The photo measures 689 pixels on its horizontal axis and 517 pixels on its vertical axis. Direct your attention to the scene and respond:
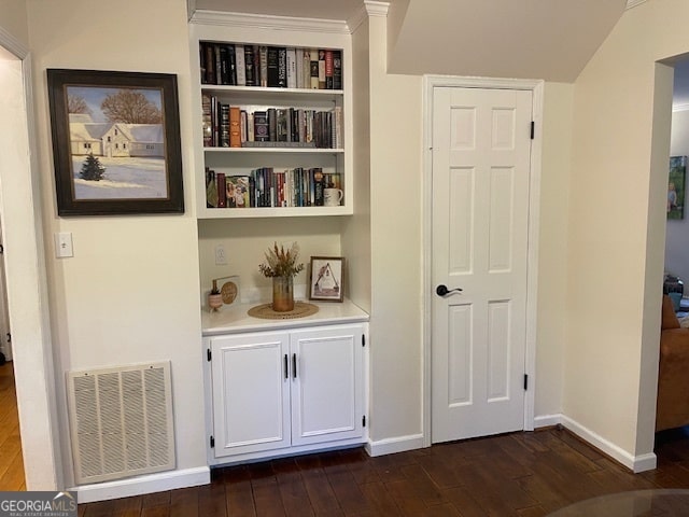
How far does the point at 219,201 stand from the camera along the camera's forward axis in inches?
114

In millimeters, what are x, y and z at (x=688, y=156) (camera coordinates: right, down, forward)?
(3890, -1151, 5836)

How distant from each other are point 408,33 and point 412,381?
182cm

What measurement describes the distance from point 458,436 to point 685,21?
238 cm

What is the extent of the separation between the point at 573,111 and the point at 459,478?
2137mm

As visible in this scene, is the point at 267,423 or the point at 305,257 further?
the point at 305,257

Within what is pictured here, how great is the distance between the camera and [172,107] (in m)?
2.38

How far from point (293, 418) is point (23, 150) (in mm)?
1809

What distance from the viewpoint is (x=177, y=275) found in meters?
2.48

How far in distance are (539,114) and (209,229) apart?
2.04 m

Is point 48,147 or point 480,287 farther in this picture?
point 480,287

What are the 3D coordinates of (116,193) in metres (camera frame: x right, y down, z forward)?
(-1.04, -0.30, 2.35)

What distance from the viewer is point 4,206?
7.14ft

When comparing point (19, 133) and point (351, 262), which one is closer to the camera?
point (19, 133)

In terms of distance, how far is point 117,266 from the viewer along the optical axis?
240cm

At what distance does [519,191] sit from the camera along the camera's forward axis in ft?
9.70

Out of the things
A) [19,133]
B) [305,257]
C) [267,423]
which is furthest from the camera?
[305,257]

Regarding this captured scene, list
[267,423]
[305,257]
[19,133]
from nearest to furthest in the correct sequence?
1. [19,133]
2. [267,423]
3. [305,257]

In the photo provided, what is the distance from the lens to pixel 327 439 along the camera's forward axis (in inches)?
113

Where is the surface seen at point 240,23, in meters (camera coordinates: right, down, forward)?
(-0.54, -1.23, 2.70)

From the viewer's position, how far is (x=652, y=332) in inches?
103

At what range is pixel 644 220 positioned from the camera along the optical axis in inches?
99.9

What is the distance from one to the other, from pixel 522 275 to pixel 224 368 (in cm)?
177
